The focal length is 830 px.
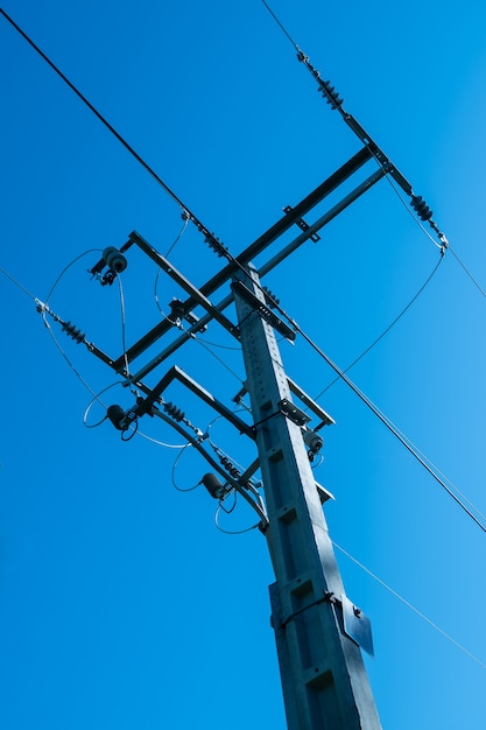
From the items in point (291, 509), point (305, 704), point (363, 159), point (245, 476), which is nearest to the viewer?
point (305, 704)

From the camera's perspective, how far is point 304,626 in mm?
4730

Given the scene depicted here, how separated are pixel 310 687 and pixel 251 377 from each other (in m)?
2.84

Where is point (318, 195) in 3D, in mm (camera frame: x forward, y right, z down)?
(8898, 814, -1822)

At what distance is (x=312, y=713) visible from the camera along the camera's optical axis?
14.1ft

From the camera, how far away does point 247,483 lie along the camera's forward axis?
23.6 feet

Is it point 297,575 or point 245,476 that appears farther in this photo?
point 245,476

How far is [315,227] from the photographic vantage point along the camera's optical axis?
871cm

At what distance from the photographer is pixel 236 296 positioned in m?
7.90

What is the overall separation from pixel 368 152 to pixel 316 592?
5.43 metres

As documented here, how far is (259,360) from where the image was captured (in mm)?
6871

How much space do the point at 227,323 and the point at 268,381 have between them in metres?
1.51

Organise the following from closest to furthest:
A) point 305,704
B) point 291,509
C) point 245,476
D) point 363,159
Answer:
point 305,704 < point 291,509 < point 245,476 < point 363,159

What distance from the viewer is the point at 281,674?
15.2 feet

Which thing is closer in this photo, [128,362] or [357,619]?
[357,619]

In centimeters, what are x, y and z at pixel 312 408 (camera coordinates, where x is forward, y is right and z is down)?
(903, 76, 48)

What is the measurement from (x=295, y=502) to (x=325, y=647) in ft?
3.48

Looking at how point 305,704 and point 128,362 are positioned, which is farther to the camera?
point 128,362

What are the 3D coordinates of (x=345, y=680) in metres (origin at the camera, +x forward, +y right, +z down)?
(4.26, 0.53, 1.62)

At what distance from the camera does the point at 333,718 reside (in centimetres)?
425

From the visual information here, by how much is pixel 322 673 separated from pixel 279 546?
934 mm

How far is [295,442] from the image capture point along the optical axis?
5.89 metres

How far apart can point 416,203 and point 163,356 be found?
3108mm
